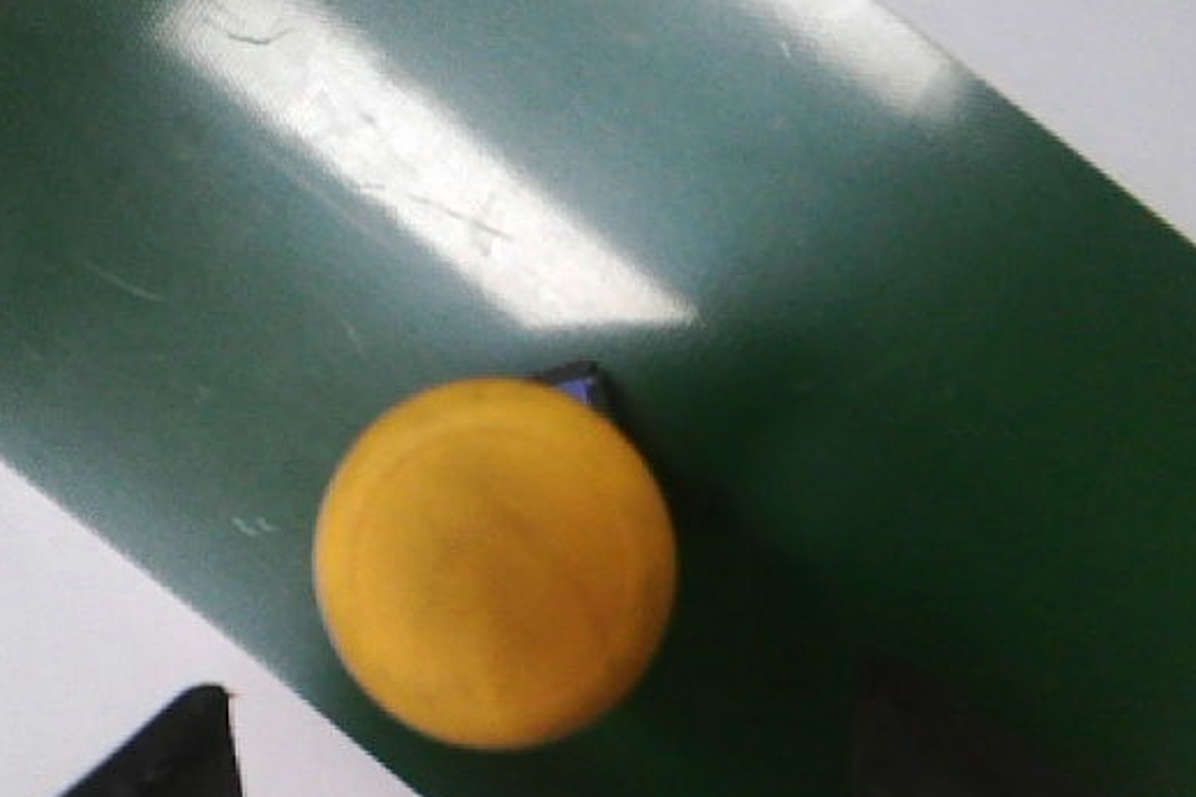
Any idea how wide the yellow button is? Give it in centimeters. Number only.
4.0

